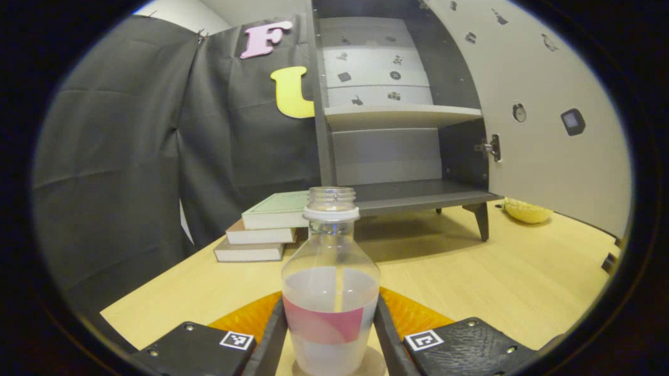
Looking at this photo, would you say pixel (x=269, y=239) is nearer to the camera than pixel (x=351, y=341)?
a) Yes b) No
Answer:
b) No
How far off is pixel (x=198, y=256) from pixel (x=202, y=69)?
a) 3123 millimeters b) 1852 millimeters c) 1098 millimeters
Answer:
c) 1098 millimeters
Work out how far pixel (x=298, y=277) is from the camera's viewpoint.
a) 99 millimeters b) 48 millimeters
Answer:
a) 99 millimeters
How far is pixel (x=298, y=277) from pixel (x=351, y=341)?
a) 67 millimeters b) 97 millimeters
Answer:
a) 67 millimeters
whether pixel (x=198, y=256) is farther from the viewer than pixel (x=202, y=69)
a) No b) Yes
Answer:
a) No
